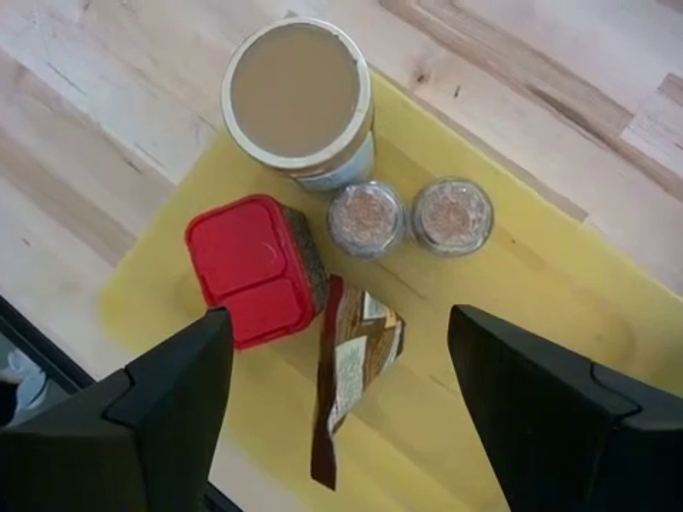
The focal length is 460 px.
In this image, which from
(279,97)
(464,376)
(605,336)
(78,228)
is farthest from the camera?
(78,228)

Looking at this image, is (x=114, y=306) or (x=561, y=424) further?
(x=114, y=306)

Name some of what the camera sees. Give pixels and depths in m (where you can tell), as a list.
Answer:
- tan-lidded jar (298,97): 0.176 m
- yellow tray (595,320): 0.272 m
- red-lidded box (242,268): 0.207 m
- brown packet (345,373)

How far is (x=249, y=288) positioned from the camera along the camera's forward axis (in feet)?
0.680

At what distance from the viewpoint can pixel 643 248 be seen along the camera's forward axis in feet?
0.883

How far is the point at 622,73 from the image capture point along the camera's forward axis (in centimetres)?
26.9

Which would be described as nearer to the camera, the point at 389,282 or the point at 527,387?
the point at 527,387

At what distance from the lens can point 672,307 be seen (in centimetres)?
21.1

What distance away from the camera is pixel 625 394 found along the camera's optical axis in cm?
7.0

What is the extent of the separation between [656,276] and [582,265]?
1.53 inches

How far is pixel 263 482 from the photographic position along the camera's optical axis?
0.293 m

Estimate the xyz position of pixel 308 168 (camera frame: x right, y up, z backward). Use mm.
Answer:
(-13, 33, -177)

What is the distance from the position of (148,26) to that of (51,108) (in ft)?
0.292

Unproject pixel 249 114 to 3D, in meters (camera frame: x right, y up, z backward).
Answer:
(-0.036, 0.055, -0.177)

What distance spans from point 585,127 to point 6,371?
0.408 meters

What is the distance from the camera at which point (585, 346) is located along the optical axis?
273mm

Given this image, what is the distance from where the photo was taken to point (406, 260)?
0.282m

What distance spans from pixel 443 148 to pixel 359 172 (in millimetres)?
74
